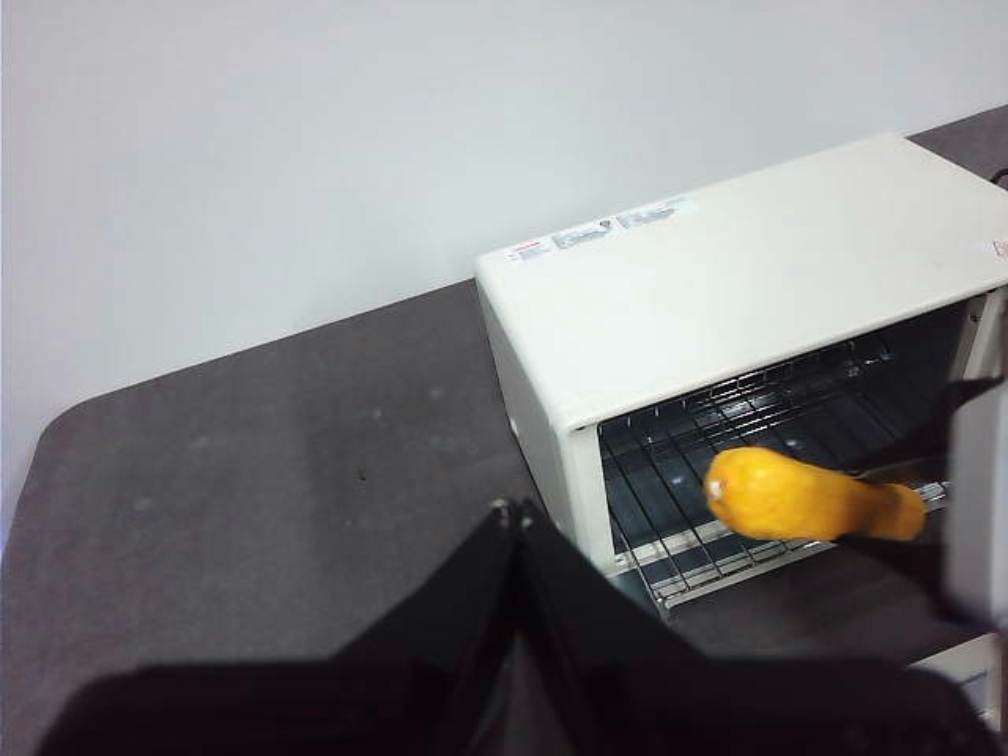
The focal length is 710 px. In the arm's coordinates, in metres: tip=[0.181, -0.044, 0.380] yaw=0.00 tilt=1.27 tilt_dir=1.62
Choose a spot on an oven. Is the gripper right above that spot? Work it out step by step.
Oven: at (741, 284)
Where the gripper would land: below the picture
Gap right in the picture ≈ 0.118 m
Gap up in the picture ≈ 0.315 m
Picture right, in the arm's axes = (cos(yaw), sin(yaw)) = (cos(0.00), sin(0.00)) = (1.000, 0.000)
Picture up, in the arm's axes = (-sin(yaw), cos(yaw)) = (0.000, 1.000)
Move = gap right × picture right + gap up × picture up = 0.118 × (1.000, 0.000) + 0.315 × (0.000, 1.000) = (0.118, 0.315) m
Target = tip + move = (0.181, -0.044) + (0.118, 0.315) = (0.299, 0.271) m
Length of the move = √(0.118² + 0.315²) = 0.336 m
Lined up (within 0.02 m)? 0.336 ≥ 0.02, so no
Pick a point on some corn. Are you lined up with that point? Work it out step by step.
Corn: at (804, 496)
Where the gripper would land: below the picture
Gap right in the picture ≈ 0.094 m
Gap up in the picture ≈ 0.119 m
Picture right, in the arm's axes = (cos(yaw), sin(yaw)) = (cos(0.00), sin(0.00)) = (1.000, 0.000)
Picture up, in the arm's axes = (-sin(yaw), cos(yaw)) = (0.000, 1.000)
Move = gap right × picture right + gap up × picture up = 0.094 × (1.000, 0.000) + 0.119 × (0.000, 1.000) = (0.094, 0.119) m
Target = tip + move = (0.181, -0.044) + (0.094, 0.119) = (0.275, 0.075) m
Length of the move = √(0.094² + 0.119²) = 0.152 m
Lined up (within 0.02 m)? 0.152 ≥ 0.02, so no
